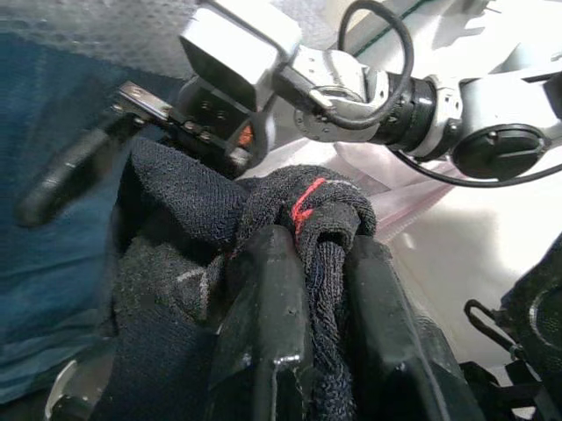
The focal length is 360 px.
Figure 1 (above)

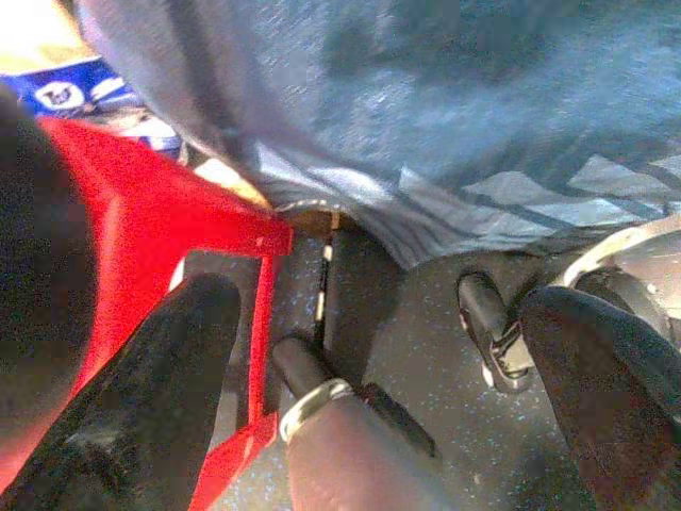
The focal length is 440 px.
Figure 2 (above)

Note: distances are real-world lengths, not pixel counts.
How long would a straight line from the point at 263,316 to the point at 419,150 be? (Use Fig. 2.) about 39.6 centimetres
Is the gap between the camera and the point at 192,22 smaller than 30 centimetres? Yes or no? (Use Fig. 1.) yes
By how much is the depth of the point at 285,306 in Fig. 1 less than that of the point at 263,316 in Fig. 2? 54.2 centimetres
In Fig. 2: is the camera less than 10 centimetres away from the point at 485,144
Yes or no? no
